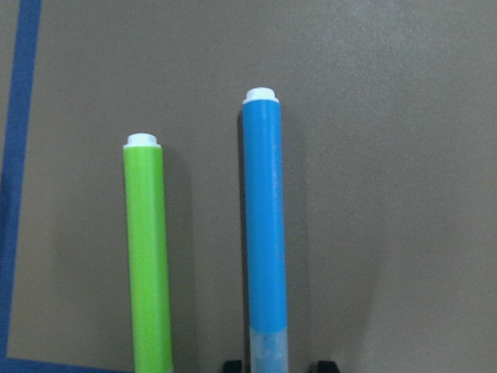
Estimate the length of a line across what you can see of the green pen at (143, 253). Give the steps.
Actual size ≈ 1.5 cm
Opposite edges: (129, 254), (166, 252)
Apparent size = sqrt((166 - 129)^2 + (254 - 252)^2) = 37 px
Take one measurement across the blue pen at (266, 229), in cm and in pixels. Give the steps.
Actual size ≈ 1.5 cm
Opposite edges: (247, 231), (283, 229)
Apparent size = sqrt((283 - 247)^2 + (231 - 229)^2) = 36 px
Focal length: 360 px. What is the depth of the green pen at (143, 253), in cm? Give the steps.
Distance from the camera = focal length * actual size / apparent size = 360 * 1.5 / 37 = 14.6 cm
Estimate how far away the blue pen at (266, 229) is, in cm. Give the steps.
Distance from the camera = focal length * actual size / apparent size = 360 * 1.5 / 36 = 15.0 cm
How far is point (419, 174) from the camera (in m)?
0.155
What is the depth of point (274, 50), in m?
0.158
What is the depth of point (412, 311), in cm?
15.3
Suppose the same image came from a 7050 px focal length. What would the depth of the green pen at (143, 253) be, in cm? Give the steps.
Distance from the camera = focal length * actual size / apparent size = 7050 * 1.5 / 37 = 285.8 cm
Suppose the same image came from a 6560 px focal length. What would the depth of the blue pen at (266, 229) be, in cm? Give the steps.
Distance from the camera = focal length * actual size / apparent size = 6560 * 1.5 / 36 = 273.3 cm
